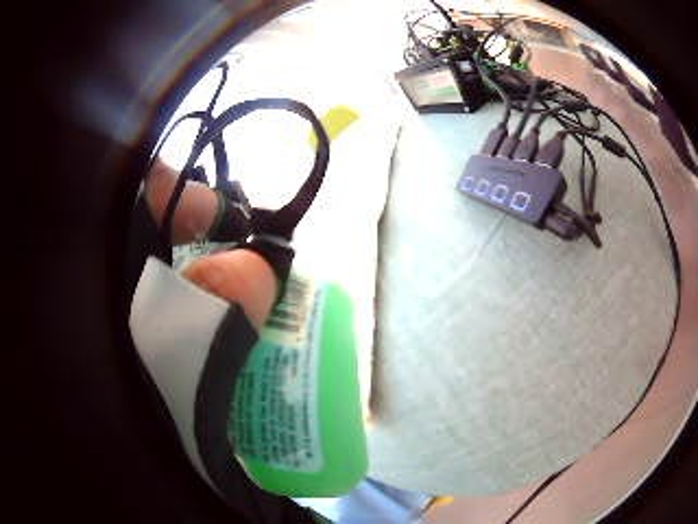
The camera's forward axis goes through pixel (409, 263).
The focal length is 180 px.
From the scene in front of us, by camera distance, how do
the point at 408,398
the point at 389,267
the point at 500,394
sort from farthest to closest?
the point at 389,267, the point at 408,398, the point at 500,394

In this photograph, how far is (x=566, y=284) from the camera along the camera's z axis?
95mm

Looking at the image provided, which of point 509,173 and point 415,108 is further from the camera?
point 415,108

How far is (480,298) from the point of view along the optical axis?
0.13 m

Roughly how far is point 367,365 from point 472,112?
1.155ft

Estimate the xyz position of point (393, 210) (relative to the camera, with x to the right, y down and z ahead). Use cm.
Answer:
(-1.9, -6.4, 20.9)

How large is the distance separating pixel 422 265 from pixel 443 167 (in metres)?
0.12

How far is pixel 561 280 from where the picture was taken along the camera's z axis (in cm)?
9.8

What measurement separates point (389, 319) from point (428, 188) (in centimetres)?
14.7

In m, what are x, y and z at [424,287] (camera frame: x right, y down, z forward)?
(0.013, 0.021, 0.159)

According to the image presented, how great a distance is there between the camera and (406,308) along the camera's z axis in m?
0.16

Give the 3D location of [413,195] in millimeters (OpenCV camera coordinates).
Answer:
(5, -80, 199)

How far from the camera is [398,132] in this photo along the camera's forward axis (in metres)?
0.27

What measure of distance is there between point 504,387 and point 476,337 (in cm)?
4.7

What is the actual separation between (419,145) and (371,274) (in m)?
0.20

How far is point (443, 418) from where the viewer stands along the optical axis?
0.11 meters

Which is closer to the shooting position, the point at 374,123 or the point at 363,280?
the point at 363,280

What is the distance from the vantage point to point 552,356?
0.09m

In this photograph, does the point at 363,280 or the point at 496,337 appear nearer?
the point at 496,337

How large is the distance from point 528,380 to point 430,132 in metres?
0.32

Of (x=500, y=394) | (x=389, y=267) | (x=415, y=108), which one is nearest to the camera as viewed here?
(x=500, y=394)

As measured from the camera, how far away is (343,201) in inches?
10.81

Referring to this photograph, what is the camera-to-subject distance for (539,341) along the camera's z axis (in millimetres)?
95
